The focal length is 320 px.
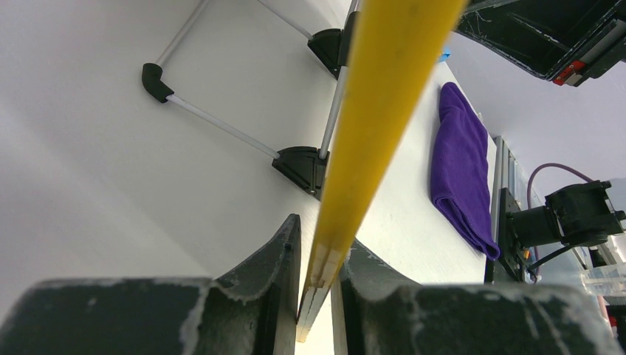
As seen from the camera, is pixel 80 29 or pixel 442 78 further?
pixel 442 78

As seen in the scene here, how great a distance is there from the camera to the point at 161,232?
0.174m

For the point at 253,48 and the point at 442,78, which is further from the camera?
the point at 442,78

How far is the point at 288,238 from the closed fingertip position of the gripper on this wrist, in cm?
4.4

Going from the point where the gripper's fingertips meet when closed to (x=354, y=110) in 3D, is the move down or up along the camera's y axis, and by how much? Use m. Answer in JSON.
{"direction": "up", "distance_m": 0.028}

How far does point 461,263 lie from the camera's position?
397 millimetres

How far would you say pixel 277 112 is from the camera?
0.269 meters

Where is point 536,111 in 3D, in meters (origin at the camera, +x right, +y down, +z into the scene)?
(0.498, -0.153, 0.720)

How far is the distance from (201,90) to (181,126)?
0.036 m

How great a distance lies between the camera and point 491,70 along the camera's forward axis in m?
0.713

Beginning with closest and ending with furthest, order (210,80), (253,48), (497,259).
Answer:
(210,80)
(253,48)
(497,259)

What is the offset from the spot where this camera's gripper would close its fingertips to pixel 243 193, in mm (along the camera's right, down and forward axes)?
(-49, -8, 69)

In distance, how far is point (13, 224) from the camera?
0.135 meters

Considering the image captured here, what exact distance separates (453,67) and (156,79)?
2.333ft

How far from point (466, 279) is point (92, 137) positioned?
0.405 metres

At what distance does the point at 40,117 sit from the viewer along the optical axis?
0.509 ft

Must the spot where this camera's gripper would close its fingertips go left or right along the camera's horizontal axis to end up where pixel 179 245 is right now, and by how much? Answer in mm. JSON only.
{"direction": "left", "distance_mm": 76}

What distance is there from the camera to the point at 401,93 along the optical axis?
40mm

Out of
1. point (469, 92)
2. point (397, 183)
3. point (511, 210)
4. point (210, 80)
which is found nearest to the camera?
point (210, 80)

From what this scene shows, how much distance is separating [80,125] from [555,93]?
0.840 m

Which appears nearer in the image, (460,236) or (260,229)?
(260,229)

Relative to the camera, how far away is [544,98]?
69.9 centimetres

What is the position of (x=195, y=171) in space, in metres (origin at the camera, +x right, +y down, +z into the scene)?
(-0.077, -0.004, 0.200)

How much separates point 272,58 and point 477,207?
353mm

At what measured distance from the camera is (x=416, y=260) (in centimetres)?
33.2

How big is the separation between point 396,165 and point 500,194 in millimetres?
349

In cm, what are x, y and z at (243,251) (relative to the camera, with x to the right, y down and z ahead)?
(-4.7, 4.6, 20.3)
